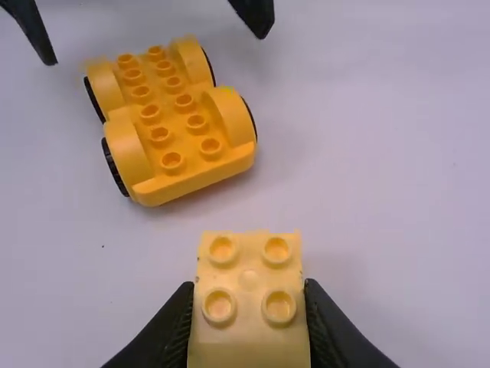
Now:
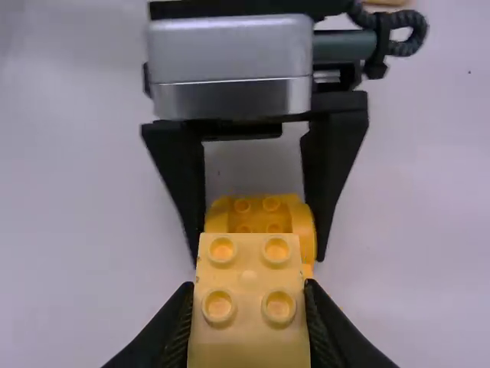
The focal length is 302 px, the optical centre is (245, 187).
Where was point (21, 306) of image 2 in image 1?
out of view
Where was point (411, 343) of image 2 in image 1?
[370, 145]
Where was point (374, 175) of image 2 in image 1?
[306, 37]
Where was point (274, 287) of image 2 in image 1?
moved
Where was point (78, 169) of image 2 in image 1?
out of view
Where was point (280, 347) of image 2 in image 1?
moved
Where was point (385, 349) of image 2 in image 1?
[344, 153]
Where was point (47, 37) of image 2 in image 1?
out of view
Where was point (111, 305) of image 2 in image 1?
[43, 178]
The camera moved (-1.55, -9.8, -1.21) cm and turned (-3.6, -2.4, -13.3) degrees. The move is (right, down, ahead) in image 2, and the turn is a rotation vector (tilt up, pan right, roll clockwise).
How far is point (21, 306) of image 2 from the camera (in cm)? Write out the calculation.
Same point in image 1: out of view, so can't triangulate
Depth by eye ≈ 15.5 cm
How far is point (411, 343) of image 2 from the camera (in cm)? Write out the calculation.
Same point in image 1: (370, 145)
Lens distortion: small
With the camera's turn undone = (370, 145) rotated by (3.6, 2.4, 13.3) degrees = (395, 157)
Disparity in y = 157 − 343 = -186 px
Pixels from centre = 157 − 187 = -30 px
Depth = (focal length × move down − pixels from centre × move ahead) ÷ disparity = (302 × (-9.8) − (-30) × (-1.21)) ÷ (-186) = (-2959.6 − 36.3) ÷ (-186) = -2995.9 ÷ (-186) = 16.1 cm
